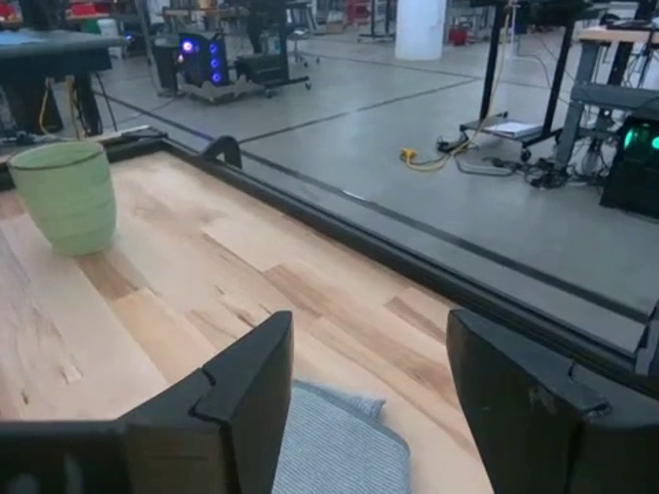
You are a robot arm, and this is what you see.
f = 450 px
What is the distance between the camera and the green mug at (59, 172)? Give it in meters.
In camera coordinates, the green mug at (59, 172) has a depth of 0.419 m.
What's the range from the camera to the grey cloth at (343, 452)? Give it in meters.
The camera is separated from the grey cloth at (343, 452) by 0.256 m.
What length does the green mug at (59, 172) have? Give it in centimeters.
The longest visible dimension of the green mug at (59, 172) is 12.1 cm.
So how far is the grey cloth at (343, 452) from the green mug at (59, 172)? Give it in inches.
The distance separating the grey cloth at (343, 452) and the green mug at (59, 172) is roughly 14.3 in.
